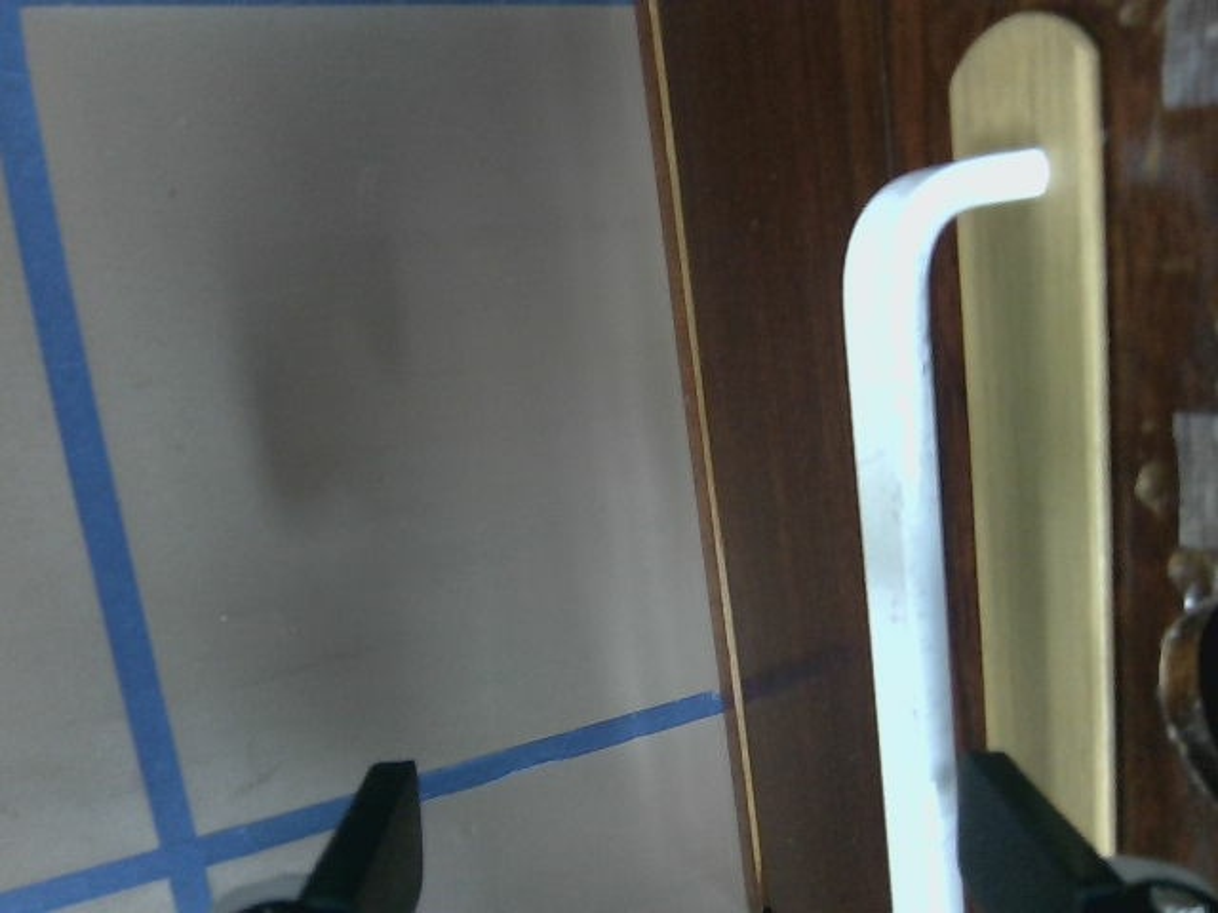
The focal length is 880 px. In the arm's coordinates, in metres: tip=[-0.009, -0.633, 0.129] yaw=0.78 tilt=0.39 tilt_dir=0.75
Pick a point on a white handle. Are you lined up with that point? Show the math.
White handle: pixel (903, 219)
Going straight down, the gripper lands at: (492, 591)
Gap right in the image ≈ 0.028 m
Gap up in the image ≈ 0.096 m
Image right, in the arm's axes = (cos(yaw), sin(yaw)) = (cos(0.78), sin(0.78)) = (0.711, 0.703)
Image up, in the arm's axes = (-sin(yaw), cos(yaw)) = (-0.703, 0.711)
Move = gap right * image right + gap up * image up = 0.028 * (0.711, 0.703) + 0.096 * (-0.703, 0.711) = (-0.048, 0.088) m
Target = tip + move = (-0.009, -0.633) + (-0.048, 0.088) = (-0.057, -0.545) m
Distance to move = sqrt((-0.048)^2 + 0.088^2) = 0.100 m
Lined up (within 0.02 m)? 0.100 >= 0.02, so no
